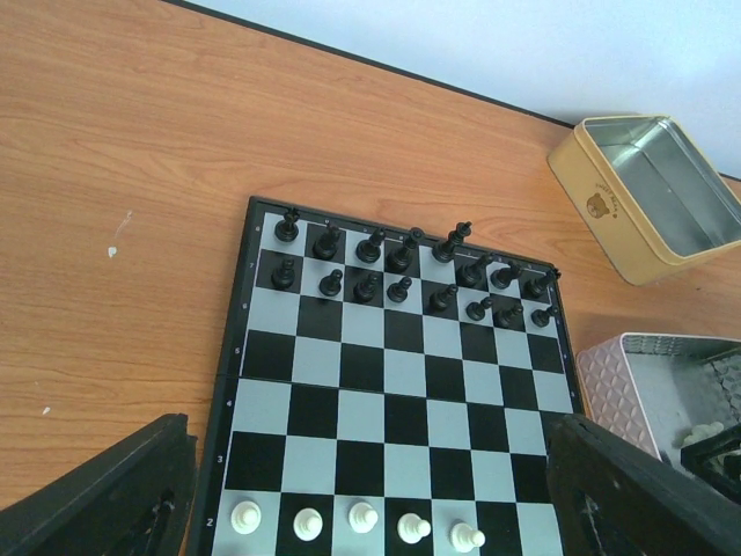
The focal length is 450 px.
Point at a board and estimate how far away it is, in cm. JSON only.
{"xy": [402, 408], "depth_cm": 30.5}
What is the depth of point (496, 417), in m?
0.326
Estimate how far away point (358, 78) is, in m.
0.482
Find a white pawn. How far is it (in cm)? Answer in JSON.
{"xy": [467, 538], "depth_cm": 27.5}
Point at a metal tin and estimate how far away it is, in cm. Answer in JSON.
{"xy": [662, 213], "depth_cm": 55.6}
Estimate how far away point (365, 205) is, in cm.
40.1
